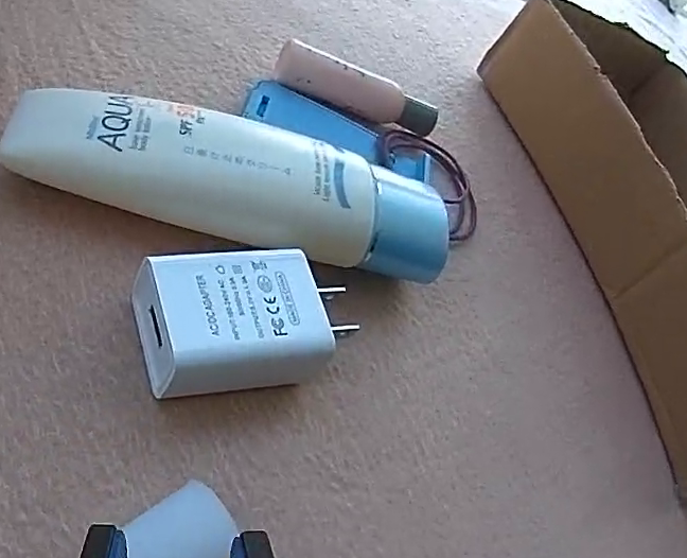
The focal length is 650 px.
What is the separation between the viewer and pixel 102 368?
0.157 meters

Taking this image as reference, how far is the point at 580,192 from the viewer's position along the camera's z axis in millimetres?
297

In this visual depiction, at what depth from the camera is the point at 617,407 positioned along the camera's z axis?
10.13 inches

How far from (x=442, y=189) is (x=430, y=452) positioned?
4.59 inches

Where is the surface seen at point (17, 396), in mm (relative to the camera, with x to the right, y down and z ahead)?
(-78, 28, 142)

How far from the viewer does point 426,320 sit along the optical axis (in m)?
0.223

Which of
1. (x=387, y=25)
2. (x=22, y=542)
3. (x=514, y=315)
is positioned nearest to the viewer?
(x=22, y=542)

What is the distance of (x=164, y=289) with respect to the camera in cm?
15.4

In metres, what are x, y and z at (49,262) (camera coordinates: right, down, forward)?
(-0.080, -0.006, 0.165)

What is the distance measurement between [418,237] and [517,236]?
93 mm

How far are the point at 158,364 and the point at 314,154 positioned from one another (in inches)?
3.23

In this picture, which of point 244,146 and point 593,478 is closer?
point 244,146

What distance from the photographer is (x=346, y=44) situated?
0.299 m

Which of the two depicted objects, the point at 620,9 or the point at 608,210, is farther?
the point at 620,9

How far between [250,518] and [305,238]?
0.081 meters

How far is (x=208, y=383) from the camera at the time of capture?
0.160 metres

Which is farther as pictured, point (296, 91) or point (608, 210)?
point (608, 210)

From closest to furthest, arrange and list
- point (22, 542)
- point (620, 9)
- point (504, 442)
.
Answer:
point (22, 542), point (504, 442), point (620, 9)

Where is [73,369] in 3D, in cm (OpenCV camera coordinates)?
(-6.8, 2.2, 15.3)

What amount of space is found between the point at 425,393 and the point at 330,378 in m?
0.035

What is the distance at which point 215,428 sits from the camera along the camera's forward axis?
16.4cm

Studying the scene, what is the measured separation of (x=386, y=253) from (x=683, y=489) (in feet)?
0.584

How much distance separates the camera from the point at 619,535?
0.728ft
